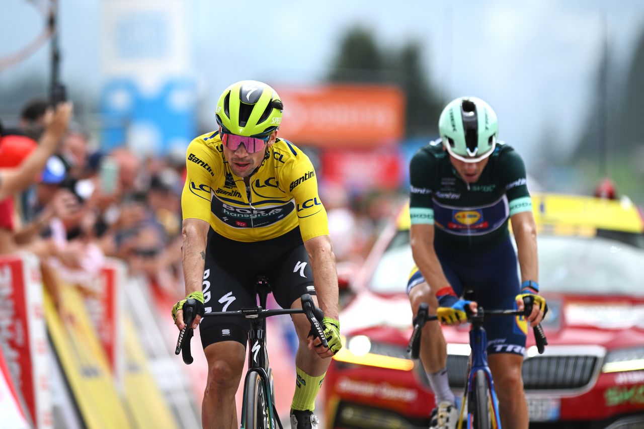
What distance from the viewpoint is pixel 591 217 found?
1662 cm

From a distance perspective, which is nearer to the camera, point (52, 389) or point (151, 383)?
point (52, 389)

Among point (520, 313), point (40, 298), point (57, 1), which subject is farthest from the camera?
point (57, 1)

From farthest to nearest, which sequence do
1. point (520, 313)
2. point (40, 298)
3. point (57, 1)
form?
point (57, 1) > point (40, 298) > point (520, 313)

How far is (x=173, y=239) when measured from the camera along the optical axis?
20.9 meters

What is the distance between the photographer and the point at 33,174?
40.9 ft

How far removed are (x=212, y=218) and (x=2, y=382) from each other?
153cm

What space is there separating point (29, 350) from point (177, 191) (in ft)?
27.5

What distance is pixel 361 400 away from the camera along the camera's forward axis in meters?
13.6

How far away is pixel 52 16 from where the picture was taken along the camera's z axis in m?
16.1

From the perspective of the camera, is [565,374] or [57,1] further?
[57,1]

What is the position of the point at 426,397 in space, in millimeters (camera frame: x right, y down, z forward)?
(714, 1248, 13219)

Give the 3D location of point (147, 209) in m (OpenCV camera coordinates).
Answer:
(-1.87, -0.05, 20.70)

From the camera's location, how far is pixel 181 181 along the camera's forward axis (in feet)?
70.3

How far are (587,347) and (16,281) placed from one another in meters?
3.97

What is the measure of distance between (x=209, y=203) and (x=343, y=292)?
194 inches

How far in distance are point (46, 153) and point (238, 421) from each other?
2.15m

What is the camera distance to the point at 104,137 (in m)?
25.0

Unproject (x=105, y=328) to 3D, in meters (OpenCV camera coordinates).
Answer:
(-1.83, 0.96, 16.41)

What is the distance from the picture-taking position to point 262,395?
10.1 meters

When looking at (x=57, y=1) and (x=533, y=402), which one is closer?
(x=533, y=402)

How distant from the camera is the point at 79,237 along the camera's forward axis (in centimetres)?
1695

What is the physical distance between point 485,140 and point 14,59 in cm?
443
